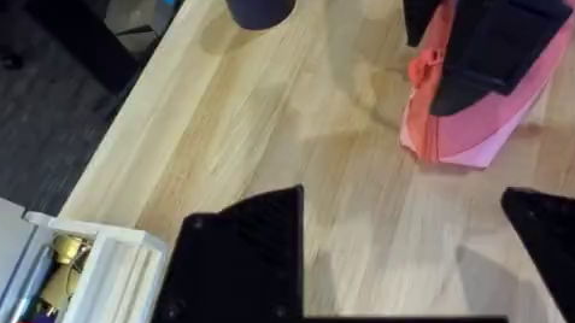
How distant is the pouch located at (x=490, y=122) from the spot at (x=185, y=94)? 30.1 cm
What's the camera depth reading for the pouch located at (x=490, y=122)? 32.8 cm
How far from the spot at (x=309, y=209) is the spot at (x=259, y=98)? 13.2 cm
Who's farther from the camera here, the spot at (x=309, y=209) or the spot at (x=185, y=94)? The spot at (x=185, y=94)
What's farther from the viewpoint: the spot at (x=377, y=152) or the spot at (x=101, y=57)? The spot at (x=101, y=57)
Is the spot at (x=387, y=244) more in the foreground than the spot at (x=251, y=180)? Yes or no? Yes
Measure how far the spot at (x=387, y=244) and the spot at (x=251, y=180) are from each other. 13.5 cm
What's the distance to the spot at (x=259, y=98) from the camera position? 44.3 cm
